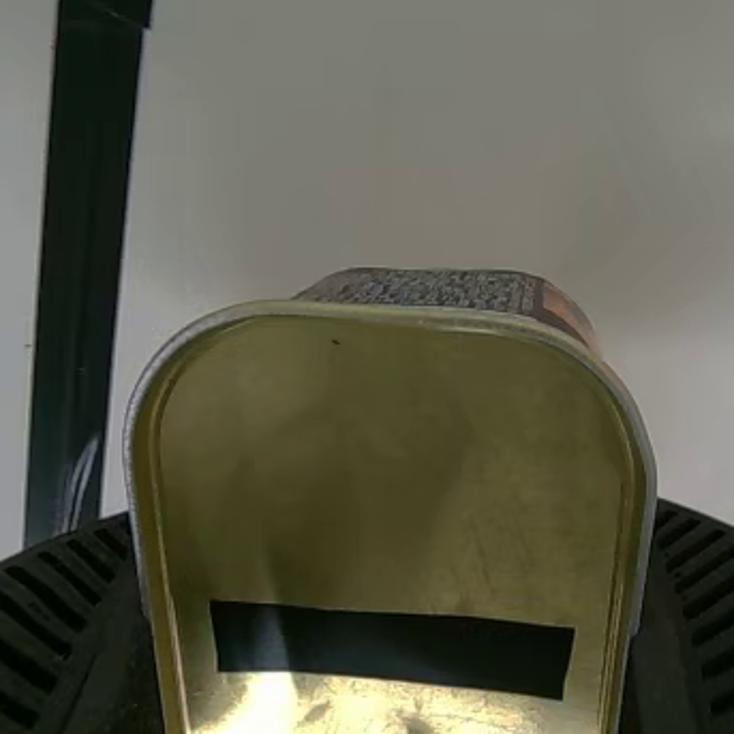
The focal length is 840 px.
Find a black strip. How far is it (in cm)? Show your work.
Location: (392, 649)
Edge pixels: (212, 633), (568, 663)
Apparent span = √((568 − 212)² + (663 − 633)²) = 357 px
Actual span ≈ 4.1 cm
Depth = focal length × actual span ÷ apparent span = 840 × 4.1 ÷ 357 = 9.6 cm
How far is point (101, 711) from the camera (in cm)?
7.9
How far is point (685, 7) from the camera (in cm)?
16.1
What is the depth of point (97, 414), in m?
0.190
